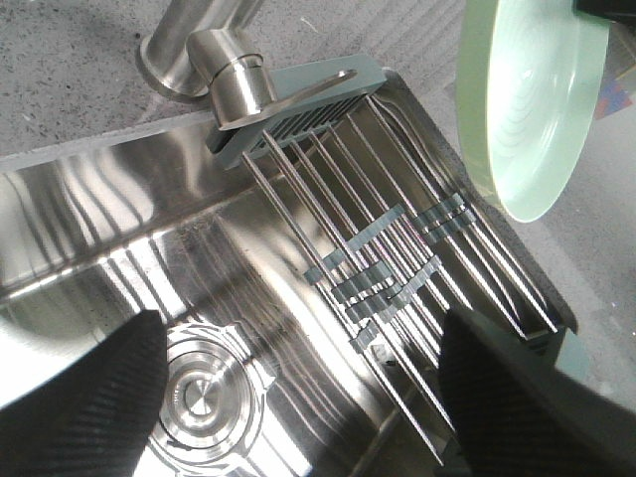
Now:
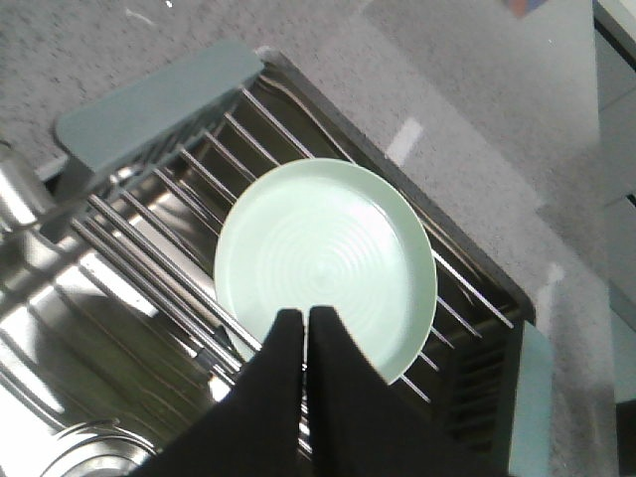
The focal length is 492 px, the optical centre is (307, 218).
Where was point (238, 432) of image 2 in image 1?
on the gripper
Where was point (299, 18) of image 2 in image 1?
[414, 54]
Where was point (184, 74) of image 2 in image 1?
[334, 68]
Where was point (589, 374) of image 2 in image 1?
[619, 390]
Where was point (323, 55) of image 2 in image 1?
[429, 84]
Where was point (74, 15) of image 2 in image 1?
[269, 12]
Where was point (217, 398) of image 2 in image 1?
[309, 317]
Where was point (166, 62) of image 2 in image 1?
[323, 58]
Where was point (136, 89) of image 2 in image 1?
[304, 69]
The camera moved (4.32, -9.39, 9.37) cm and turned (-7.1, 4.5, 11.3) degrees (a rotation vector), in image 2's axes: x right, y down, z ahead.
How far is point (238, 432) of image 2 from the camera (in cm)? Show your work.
Match in image 1: it moves with the camera, so can't triangulate
Estimated depth: about 6.8 cm
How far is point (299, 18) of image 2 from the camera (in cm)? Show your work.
Match in image 1: (414, 54)
Lens distortion: small
With the camera's turn undone = (414, 54) rotated by (7.1, -4.5, -11.3) degrees = (337, -29)
Disparity in y = -29 - 18 = -47 px
Pixels from centre = -29 - 218 = -247 px
Depth = (focal length * move down - pixels from centre * move ahead) / disparity = (492 * (-9.39) - (-247) * 9.37) / (-47) = (-4619.88 - (-2314.39)) / (-47) = -2305.49 / (-47) = 49.1 cm
